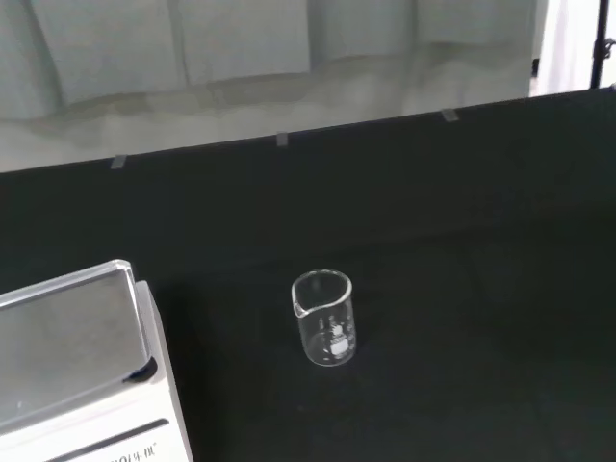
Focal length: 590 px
Operator: If I'm looking through this camera, how far away is the spot at (76, 106)?
Robot: 112 cm
Operator: I'd like the distance from the camera to the spot at (115, 312).
Robot: 53 cm
Operator: Is the spot at (180, 379) or is the spot at (414, 101) the farther one from the camera?
Robot: the spot at (414, 101)
